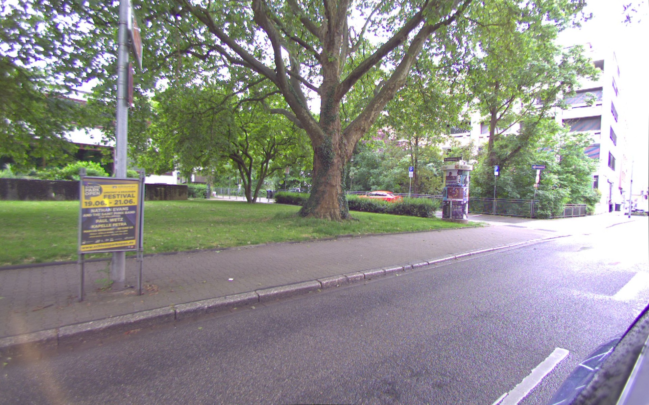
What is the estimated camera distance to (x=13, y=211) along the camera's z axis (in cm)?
1253

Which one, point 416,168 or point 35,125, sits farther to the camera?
point 416,168

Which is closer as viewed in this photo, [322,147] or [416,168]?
[322,147]

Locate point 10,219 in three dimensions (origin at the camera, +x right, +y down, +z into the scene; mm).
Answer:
(-9647, 618, 10463)

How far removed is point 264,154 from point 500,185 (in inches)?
730

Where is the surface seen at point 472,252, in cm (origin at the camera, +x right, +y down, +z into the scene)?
(407, 140, 899)

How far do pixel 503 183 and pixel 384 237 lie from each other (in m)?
17.5

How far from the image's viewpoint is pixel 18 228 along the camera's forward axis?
8.63 meters

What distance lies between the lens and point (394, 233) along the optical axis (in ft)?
37.6

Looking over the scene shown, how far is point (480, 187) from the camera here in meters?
24.4

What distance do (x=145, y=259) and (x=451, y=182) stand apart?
14.1 metres

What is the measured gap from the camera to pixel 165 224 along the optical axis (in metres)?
10.3

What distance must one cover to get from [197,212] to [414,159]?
2300 centimetres

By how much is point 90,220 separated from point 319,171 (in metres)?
8.72

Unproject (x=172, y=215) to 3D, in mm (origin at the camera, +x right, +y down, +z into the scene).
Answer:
(-6003, 643, 13668)

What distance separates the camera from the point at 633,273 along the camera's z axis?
22.5ft

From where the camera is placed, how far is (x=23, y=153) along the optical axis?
13.5 meters

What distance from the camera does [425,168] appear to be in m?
31.6

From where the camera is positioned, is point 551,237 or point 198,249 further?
point 551,237

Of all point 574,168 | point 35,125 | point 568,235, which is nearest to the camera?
point 35,125

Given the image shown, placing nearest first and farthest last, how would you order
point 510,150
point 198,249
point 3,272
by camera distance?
point 3,272 → point 198,249 → point 510,150

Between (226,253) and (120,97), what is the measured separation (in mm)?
3700

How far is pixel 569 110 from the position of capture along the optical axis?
1547 inches
